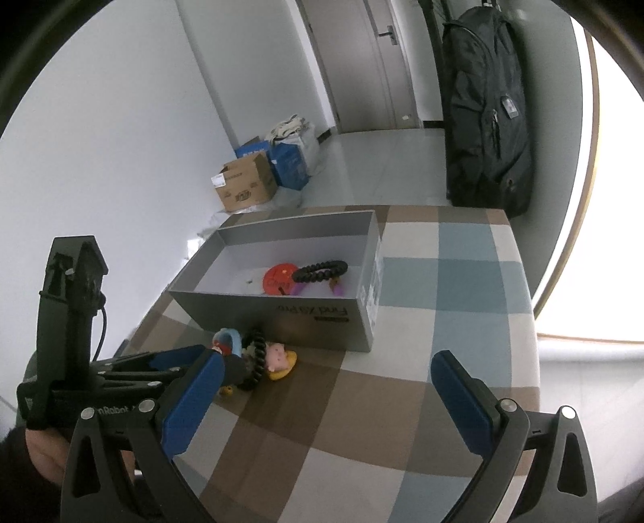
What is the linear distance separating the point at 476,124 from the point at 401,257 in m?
0.29

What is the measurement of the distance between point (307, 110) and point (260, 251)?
217.3 cm

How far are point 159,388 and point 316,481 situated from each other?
10.9cm

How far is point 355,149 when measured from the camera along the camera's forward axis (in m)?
1.80

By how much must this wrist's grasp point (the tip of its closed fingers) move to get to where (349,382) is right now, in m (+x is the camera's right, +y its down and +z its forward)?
(0.014, 0.037, 0.037)

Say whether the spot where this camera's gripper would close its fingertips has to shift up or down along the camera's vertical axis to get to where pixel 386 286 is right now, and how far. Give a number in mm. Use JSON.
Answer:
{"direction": "up", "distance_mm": 31}

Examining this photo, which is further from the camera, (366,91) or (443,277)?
(366,91)

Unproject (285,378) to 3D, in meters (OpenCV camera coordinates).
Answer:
(-0.033, 0.077, 0.181)

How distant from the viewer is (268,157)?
1.18 meters

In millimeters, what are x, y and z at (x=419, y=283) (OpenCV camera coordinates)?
(81, 3, 213)

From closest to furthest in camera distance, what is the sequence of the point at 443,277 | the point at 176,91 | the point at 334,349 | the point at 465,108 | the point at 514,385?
the point at 514,385 < the point at 334,349 < the point at 443,277 < the point at 465,108 < the point at 176,91

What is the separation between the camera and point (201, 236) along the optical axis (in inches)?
41.75

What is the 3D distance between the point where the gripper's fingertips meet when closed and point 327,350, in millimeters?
64

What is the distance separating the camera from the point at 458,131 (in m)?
0.33

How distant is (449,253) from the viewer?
0.744 feet

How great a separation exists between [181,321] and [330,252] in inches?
7.76

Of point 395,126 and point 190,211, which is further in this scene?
point 395,126

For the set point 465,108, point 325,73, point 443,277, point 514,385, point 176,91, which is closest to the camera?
point 514,385

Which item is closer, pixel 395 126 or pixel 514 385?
pixel 514 385

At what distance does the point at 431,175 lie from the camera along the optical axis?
1.23 metres

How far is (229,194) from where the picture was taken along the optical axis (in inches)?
43.47

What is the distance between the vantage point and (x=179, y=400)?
6.5cm

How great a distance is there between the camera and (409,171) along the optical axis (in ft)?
4.34

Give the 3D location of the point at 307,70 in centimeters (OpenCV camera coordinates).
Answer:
(-20.2, -198.2, 171.6)

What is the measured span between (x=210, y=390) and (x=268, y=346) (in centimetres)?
9.4

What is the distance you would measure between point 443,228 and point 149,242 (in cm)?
111.7

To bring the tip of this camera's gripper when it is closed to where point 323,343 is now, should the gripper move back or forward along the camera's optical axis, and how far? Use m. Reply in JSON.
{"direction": "forward", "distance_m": 0.056}
